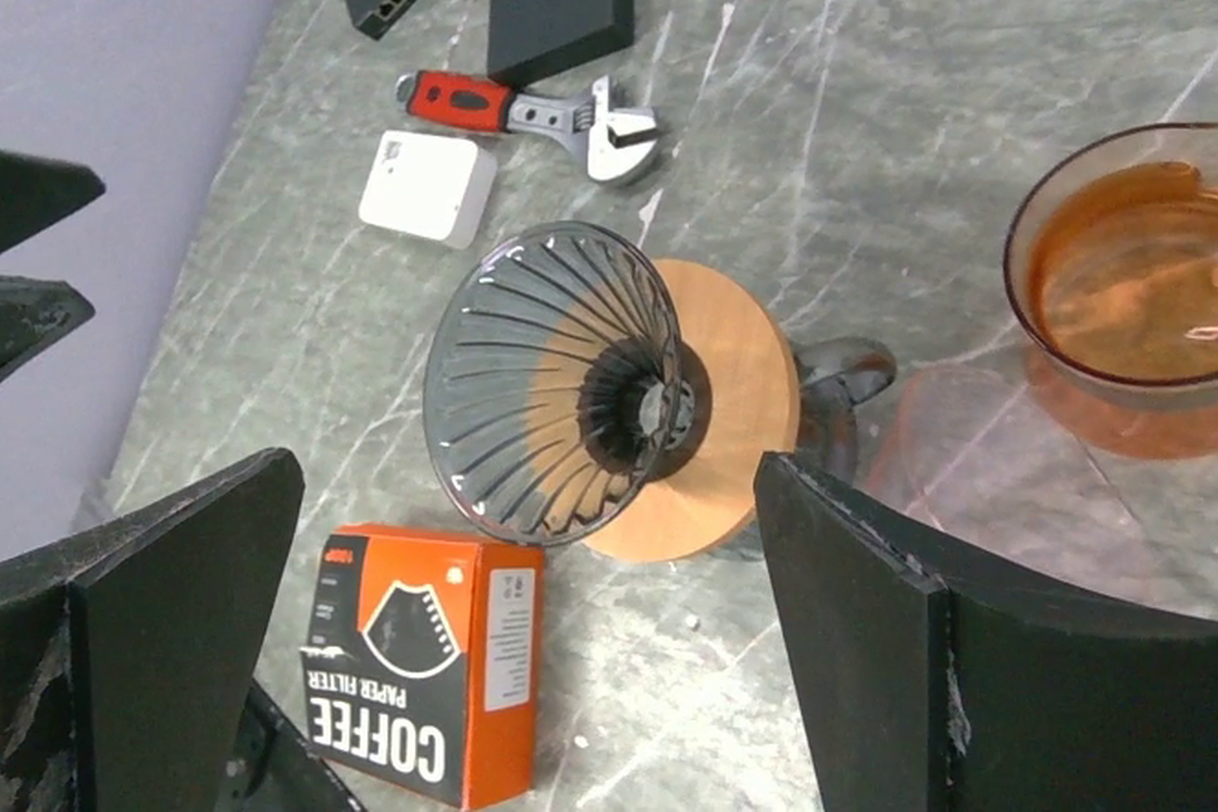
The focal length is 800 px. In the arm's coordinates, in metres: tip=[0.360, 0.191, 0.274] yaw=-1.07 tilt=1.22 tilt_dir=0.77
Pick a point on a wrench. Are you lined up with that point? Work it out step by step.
Wrench: pixel (605, 133)
Going straight down, the gripper lands at: (899, 530)
Offset right in the image ≈ -0.135 m
Offset up in the image ≈ 0.235 m
Image right, in the arm's axes = (cos(yaw), sin(yaw)) = (cos(-1.07), sin(-1.07)) = (0.480, -0.877)
Image up, in the arm's axes = (-sin(yaw), cos(yaw)) = (0.877, 0.480)
Move = offset right * image right + offset up * image up = -0.135 * (0.480, -0.877) + 0.235 * (0.877, 0.480) = (0.141, 0.231) m
New position = tip + move = (0.360, 0.191) + (0.141, 0.231) = (0.501, 0.422) m
Distance to move = sqrt(0.141^2 + 0.231^2) = 0.271 m
Lined up (within 0.02 m)? 0.271 >= 0.02, so no
